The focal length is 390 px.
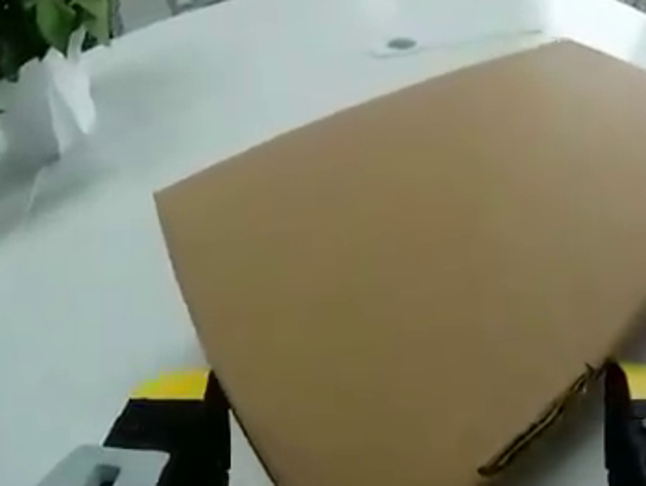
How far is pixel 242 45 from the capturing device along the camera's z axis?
0.538 meters

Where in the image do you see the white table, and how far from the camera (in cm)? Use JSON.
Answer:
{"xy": [268, 71], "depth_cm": 44.9}

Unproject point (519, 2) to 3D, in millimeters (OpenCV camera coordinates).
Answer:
(354, -456, 573)

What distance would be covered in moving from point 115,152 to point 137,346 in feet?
0.825

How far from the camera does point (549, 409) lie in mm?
79

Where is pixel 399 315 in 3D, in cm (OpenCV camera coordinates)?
(2.0, 2.0, 10.5)

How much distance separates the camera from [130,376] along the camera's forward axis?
8.13 inches

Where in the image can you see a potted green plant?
[17, 4]

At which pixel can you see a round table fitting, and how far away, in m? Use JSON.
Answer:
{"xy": [399, 45], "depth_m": 0.453}

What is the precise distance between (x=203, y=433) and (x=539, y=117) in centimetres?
17.8

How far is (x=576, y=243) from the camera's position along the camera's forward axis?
0.108 m

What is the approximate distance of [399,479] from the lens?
7.7 centimetres

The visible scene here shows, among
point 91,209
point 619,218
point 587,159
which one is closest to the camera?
point 619,218

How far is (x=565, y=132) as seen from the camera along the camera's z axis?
144 mm

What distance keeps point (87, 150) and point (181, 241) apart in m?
0.364

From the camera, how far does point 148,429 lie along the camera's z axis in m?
0.080

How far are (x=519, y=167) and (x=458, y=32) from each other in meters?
0.443

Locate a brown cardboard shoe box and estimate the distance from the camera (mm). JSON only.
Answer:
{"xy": [430, 254], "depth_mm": 116}

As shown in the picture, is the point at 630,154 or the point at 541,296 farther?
the point at 630,154

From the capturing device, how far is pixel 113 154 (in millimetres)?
379

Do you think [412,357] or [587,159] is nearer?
[412,357]
